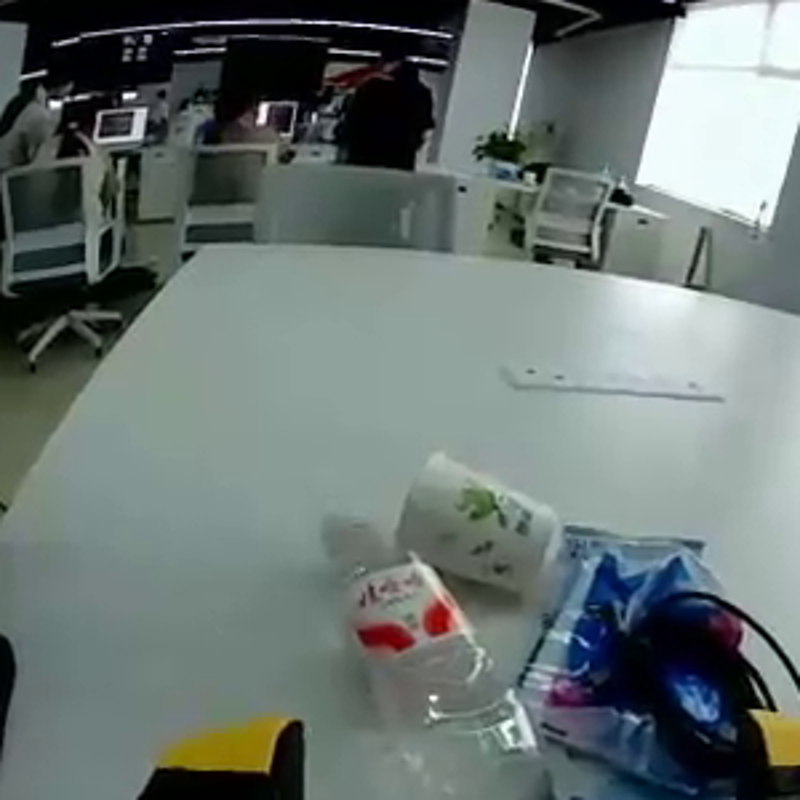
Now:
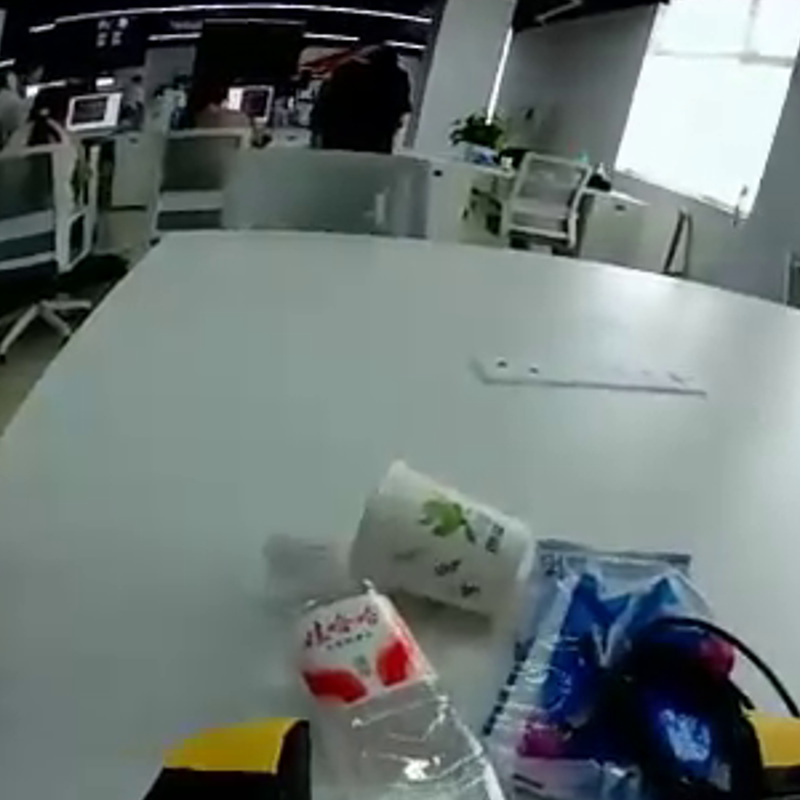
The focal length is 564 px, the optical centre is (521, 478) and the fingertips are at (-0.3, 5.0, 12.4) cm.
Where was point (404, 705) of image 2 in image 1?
[446, 654]
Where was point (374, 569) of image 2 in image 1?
[417, 546]
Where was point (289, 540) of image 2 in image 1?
[339, 517]
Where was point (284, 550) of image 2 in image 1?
[334, 526]
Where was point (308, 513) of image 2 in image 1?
[352, 500]
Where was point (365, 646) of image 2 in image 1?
[412, 604]
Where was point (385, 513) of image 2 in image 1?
[425, 503]
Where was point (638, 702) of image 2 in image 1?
[655, 669]
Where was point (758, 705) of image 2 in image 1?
[766, 680]
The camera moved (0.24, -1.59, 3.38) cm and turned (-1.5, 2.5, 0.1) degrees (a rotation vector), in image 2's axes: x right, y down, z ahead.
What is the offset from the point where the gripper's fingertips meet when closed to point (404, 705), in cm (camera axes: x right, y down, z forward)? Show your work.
Match in image 1: (446, 654)
Lens distortion: too large to triangulate
Depth by eye ≈ 19.3 cm
Right of the camera ≈ -4.3 cm
Down from the camera ≈ 8.4 cm
From the fingertips = (right, down, depth) - fingertips = (-4.3, 8.4, 19.3) - (-0.3, 5.0, 12.4) = (-4.0, 3.4, 6.9) cm
Would the fingertips close on that exact spot? no
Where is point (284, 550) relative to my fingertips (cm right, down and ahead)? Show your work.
Match in image 1: (334, 526)
Lens distortion: too large to triangulate
Depth by eye ≈ 24.4 cm
Right of the camera ≈ -11.0 cm
Down from the camera ≈ 3.3 cm
From the fingertips = (right, down, depth) - fingertips = (-11.0, 3.3, 24.4) - (-0.3, 5.0, 12.4) = (-10.7, -1.7, 12.0) cm
Would the fingertips close on that exact spot? no
